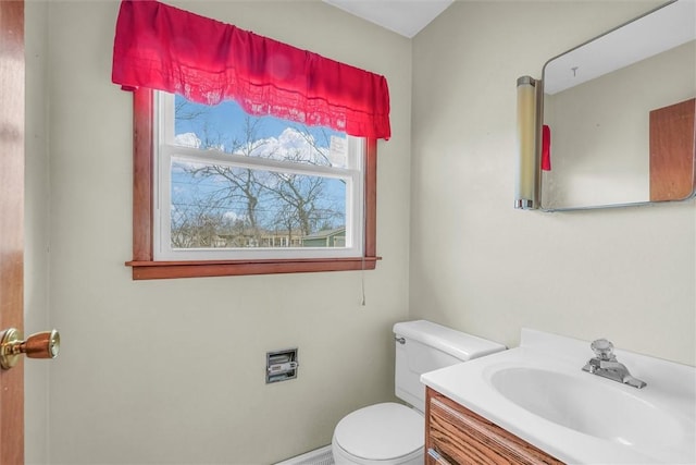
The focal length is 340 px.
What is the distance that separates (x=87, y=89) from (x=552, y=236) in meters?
1.85

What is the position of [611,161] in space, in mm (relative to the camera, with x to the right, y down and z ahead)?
(867, -232, 1132)

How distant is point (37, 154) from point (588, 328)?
6.50 feet

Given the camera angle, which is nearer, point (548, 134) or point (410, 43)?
point (548, 134)

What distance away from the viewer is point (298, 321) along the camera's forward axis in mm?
1716

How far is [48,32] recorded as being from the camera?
1233mm

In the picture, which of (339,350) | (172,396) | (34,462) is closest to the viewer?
(34,462)

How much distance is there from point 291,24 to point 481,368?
1.73 m

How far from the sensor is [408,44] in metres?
2.04

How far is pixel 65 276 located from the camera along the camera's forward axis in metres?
1.27

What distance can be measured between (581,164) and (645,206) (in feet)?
0.78

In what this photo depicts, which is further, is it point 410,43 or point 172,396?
point 410,43

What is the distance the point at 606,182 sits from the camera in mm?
1141

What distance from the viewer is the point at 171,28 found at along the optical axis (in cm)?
137

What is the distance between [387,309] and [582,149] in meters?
1.22

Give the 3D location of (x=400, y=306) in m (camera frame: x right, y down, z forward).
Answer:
(0.31, 0.44, 2.03)

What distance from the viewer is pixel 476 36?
163 cm

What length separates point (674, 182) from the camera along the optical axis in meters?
0.99

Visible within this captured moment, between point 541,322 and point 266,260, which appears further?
point 266,260

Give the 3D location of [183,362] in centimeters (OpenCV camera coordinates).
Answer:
(-70, 55, 146)

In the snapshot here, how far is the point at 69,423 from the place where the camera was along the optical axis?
1.28 metres

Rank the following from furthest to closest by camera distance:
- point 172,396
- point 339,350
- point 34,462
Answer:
point 339,350 > point 172,396 > point 34,462

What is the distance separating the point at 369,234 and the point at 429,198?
39 cm
